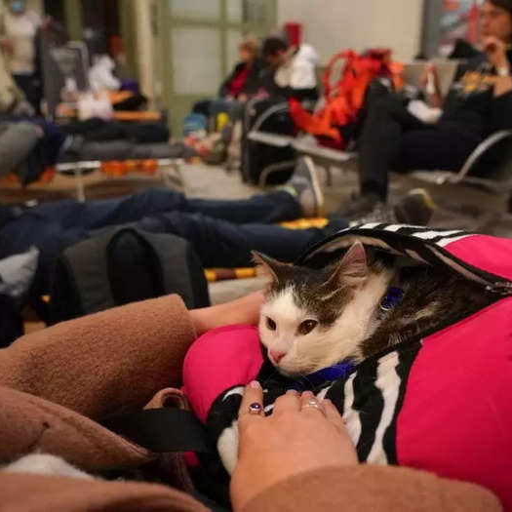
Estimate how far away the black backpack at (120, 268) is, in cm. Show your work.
Edges: (48, 295), (206, 279)
Physical span ≈ 38.6 cm
Span in the image = sqrt((206 - 48)^2 + (295 - 279)^2) = 159 px
Focal length ≈ 520 px
Distance from the camera = focal length * physical span / span in the image = 520 * 38.6 / 159 = 126.2 cm
